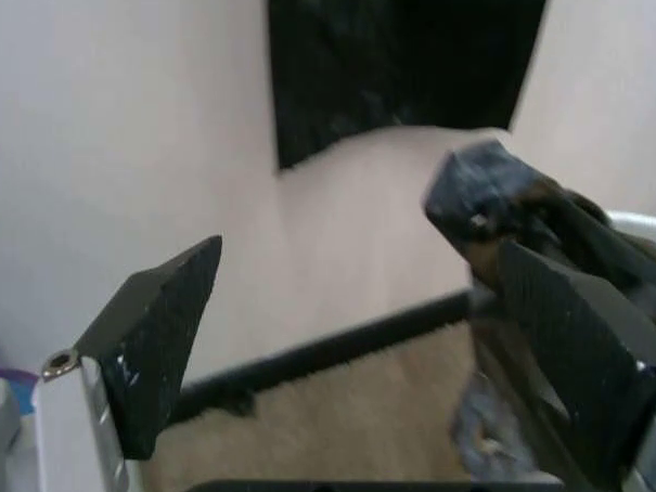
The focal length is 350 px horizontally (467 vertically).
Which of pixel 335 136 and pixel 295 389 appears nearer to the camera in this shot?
pixel 335 136

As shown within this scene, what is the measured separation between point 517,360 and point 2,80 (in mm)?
472

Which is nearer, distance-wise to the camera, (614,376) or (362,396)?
(614,376)

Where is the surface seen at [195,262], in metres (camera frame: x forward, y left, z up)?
(0.109, 0.041, -0.004)

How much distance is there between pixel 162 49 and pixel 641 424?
395 millimetres

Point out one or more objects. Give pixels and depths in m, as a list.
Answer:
- bag (493, 193): 0.328 m

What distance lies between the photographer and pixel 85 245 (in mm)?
402

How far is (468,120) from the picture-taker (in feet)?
1.43

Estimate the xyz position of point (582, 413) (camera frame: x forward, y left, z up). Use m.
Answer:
(0.082, -0.060, -0.030)

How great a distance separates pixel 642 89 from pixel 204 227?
668 mm

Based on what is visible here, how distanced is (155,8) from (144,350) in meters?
0.33

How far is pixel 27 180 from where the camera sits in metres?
0.36

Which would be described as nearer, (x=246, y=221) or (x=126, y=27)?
(x=126, y=27)

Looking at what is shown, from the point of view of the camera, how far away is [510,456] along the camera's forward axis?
0.26m

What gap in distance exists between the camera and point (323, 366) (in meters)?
0.59

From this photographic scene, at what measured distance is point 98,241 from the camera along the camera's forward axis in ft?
1.33

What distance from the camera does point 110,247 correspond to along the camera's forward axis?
411 millimetres

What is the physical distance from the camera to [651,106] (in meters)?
0.56
